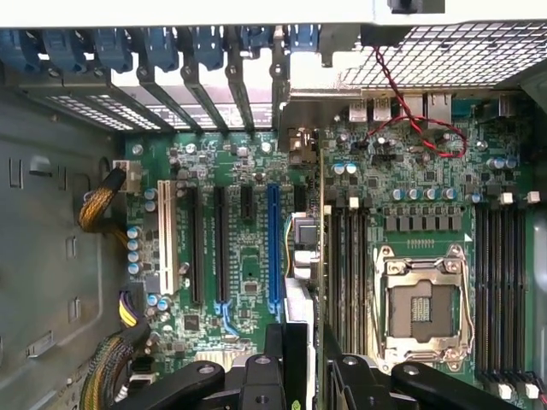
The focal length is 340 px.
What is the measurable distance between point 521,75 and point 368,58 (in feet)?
0.35

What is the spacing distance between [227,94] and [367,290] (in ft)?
0.59

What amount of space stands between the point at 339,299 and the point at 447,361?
101mm

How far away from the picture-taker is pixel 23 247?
16.5cm

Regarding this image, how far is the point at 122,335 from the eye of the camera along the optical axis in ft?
0.65

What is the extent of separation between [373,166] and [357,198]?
36 mm

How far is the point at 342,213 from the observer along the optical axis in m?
0.25

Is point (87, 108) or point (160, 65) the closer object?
point (160, 65)

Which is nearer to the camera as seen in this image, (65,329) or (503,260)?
(65,329)

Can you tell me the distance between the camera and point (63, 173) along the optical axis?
7.79 inches

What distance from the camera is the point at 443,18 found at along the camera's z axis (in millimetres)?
113

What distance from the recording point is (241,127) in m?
0.26

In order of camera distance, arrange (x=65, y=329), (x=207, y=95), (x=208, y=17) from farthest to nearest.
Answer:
(x=65, y=329) > (x=207, y=95) > (x=208, y=17)

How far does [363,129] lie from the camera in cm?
26.1

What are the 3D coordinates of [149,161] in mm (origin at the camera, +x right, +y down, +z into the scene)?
(-96, -37, 263)

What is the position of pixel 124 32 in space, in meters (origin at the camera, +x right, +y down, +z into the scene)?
(-0.063, -0.075, 0.140)

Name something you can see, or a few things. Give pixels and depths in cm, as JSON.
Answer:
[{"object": "long thin black memory sticks", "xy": [346, 255], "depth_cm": 26.3}]

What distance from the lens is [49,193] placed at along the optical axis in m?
0.18
